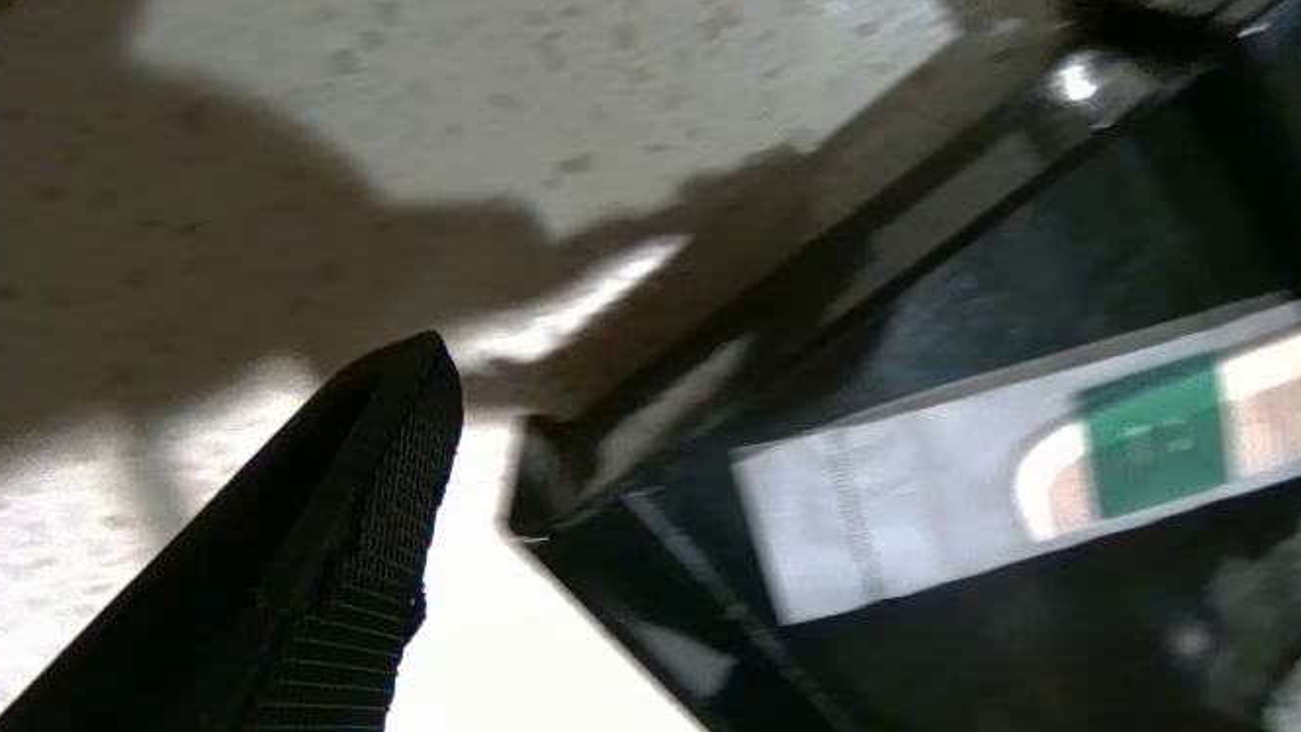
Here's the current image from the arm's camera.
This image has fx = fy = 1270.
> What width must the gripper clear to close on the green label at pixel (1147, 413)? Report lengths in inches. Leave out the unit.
1.0
